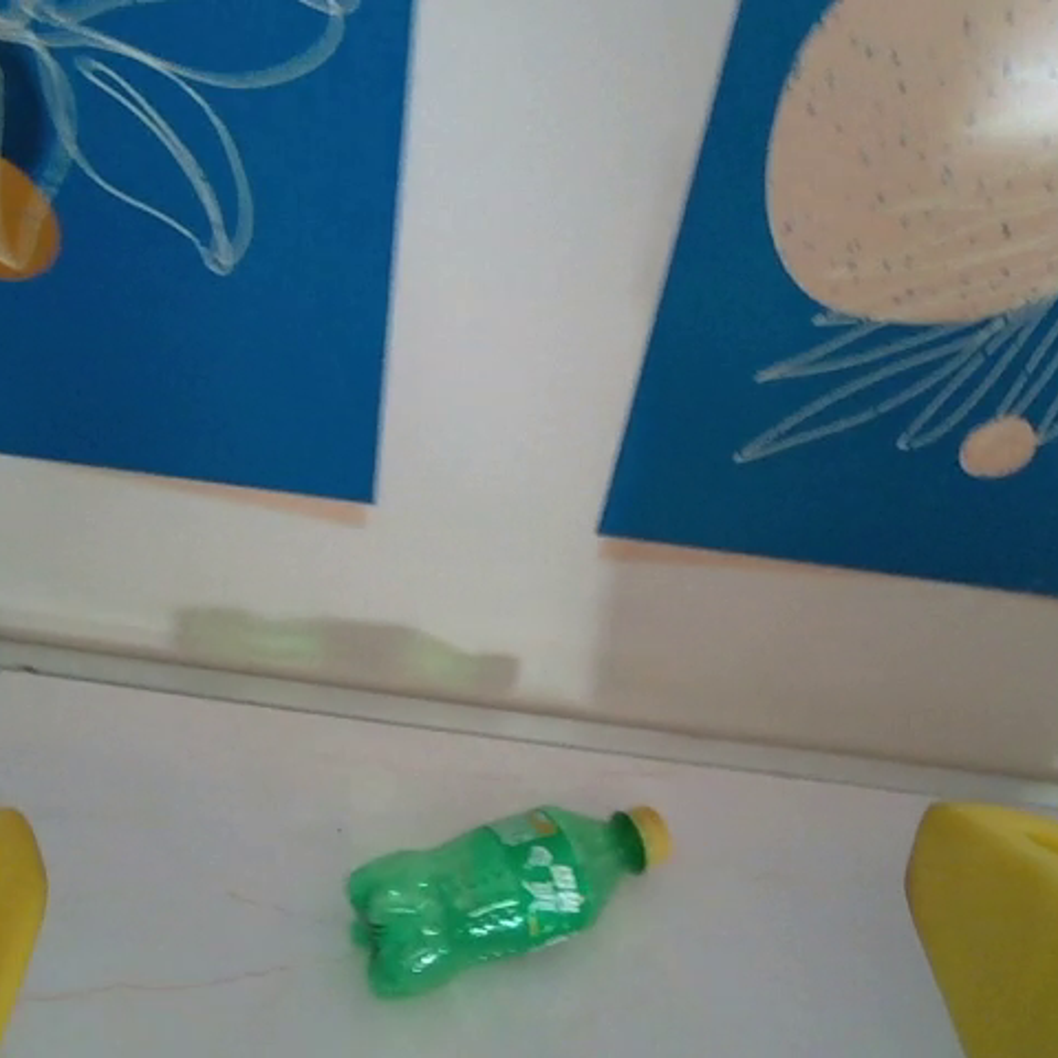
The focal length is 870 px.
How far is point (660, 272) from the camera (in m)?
0.393
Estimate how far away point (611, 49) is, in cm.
34.1
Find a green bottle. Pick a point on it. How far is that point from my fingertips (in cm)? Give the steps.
Where the fingertips would meet: at (471, 850), depth ≈ 9.4 cm
Green bottle: at (527, 880), depth ≈ 38.6 cm
Forward = object depth - fingertip depth = 38.6 - 9.4 = 29.2 cm
Right of the fingertips ≈ 3.0 cm
Down from the fingertips ≈ 12.3 cm
Straight-line distance = sqrt(forward^2 + right^2 + down^2) = sqrt(29.2^2 + 3.0^2 + 12.3^2) = 31.8 cm
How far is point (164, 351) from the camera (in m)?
0.433
